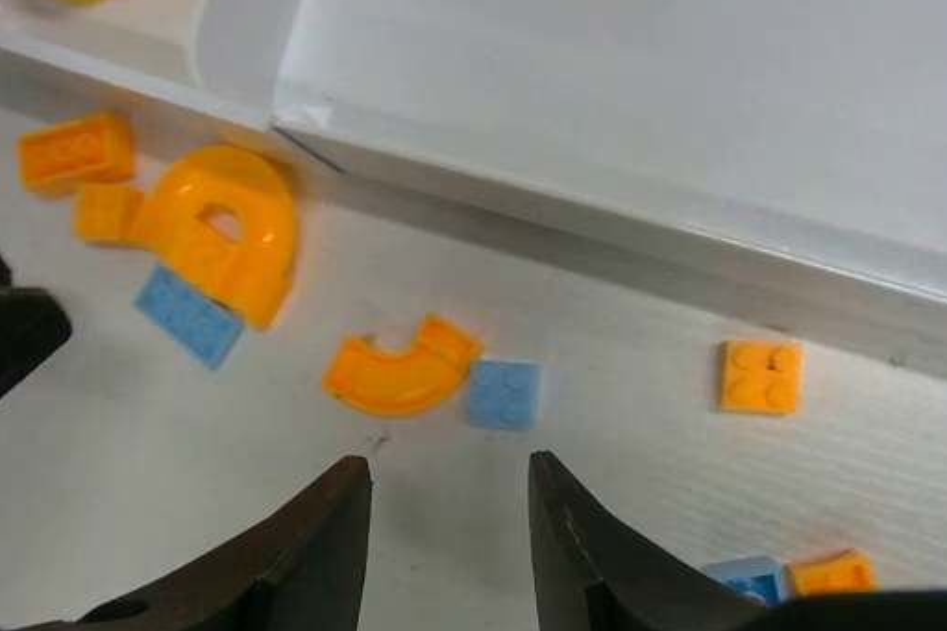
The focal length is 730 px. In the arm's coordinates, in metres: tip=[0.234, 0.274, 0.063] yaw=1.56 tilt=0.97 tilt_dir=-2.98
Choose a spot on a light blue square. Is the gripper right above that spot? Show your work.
Light blue square: pixel (504, 395)
Going straight down, the gripper lands at: (491, 460)
Offset right in the image ~ 0.005 m
Offset up in the image ~ 0.016 m
Image right, in the arm's axes = (cos(yaw), sin(yaw)) = (cos(1.56), sin(1.56)) = (0.011, 1.000)
Image up, in the arm's axes = (-sin(yaw), cos(yaw)) = (-1.000, 0.011)
Move = offset right * image right + offset up * image up = 0.005 * (0.011, 1.000) + 0.016 * (-1.000, 0.011) = (-0.016, 0.005) m
Goal = tip + move = (0.234, 0.274) + (-0.016, 0.005) = (0.218, 0.279) m
Distance to move = sqrt((-0.016)**2 + 0.005**2) = 0.017 m
Lined up (within 0.02 m)? 0.017 < 0.02, so yes
